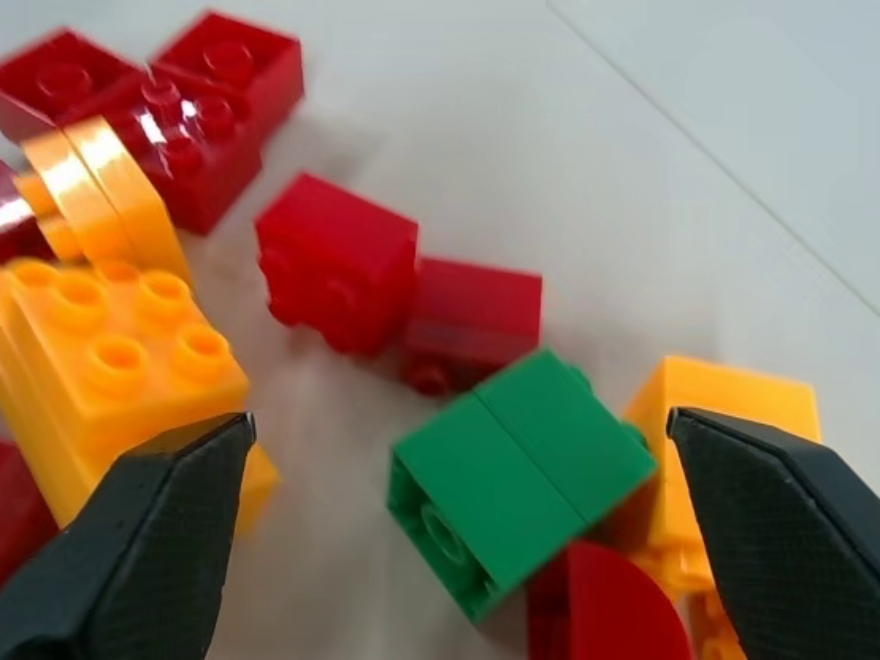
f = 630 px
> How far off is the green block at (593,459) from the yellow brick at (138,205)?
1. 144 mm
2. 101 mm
2
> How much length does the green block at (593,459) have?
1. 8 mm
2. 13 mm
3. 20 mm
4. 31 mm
4
